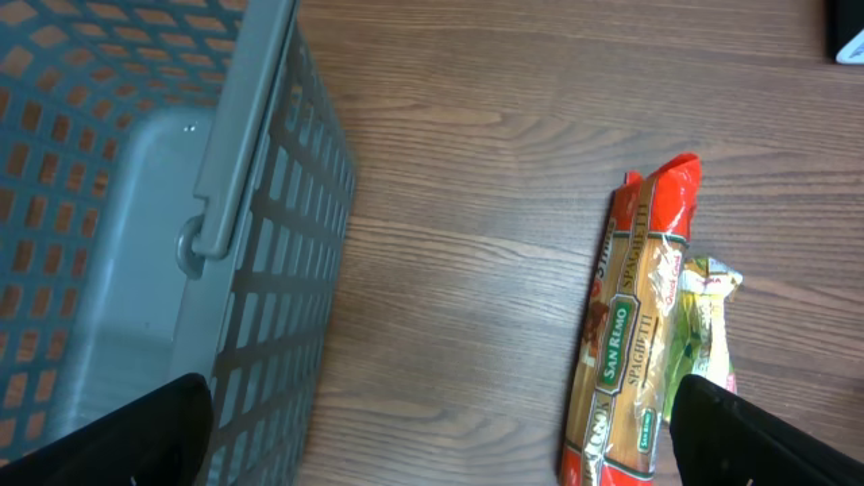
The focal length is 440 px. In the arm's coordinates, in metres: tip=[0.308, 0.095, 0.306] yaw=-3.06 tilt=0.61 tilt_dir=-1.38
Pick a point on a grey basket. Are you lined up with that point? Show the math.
Grey basket: pixel (176, 197)
Spot straight below the gripper: (458, 332)
Offset right in the picture: about -0.285 m
Offset up in the picture: about 0.131 m
Picture right, in the arm's axes = (cos(yaw), sin(yaw)) = (cos(-3.06), sin(-3.06)) = (-0.997, -0.082)
Picture up, in the arm's axes = (-sin(yaw), cos(yaw)) = (0.082, -0.997)
Move = offset right * picture right + offset up * picture up = -0.285 * (-0.997, -0.082) + 0.131 * (0.082, -0.997) = (0.295, -0.107) m
Goal = tip + move = (0.308, 0.095) + (0.295, -0.107) = (0.603, -0.012) m
Length of the move = sqrt(0.295^2 + (-0.107)^2) = 0.314 m
Lined up (within 0.02 m)? 0.314 >= 0.02, so no
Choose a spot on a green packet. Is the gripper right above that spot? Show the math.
Green packet: pixel (709, 281)
Spot straight below the gripper: (458, 332)
Offset right in the picture: about 0.199 m
Offset up in the picture: about 0.044 m
Picture right, in the arm's axes = (cos(yaw), sin(yaw)) = (cos(-3.06), sin(-3.06)) = (-0.997, -0.082)
Picture up, in the arm's axes = (-sin(yaw), cos(yaw)) = (0.082, -0.997)
Move = offset right * picture right + offset up * picture up = 0.199 * (-0.997, -0.082) + 0.044 * (0.082, -0.997) = (-0.195, -0.060) m
Goal = tip + move = (0.308, 0.095) + (-0.195, -0.060) = (0.113, 0.035) m
Length of the move = sqrt((-0.195)^2 + (-0.060)^2) = 0.204 m
Lined up (within 0.02 m)? 0.204 >= 0.02, so no
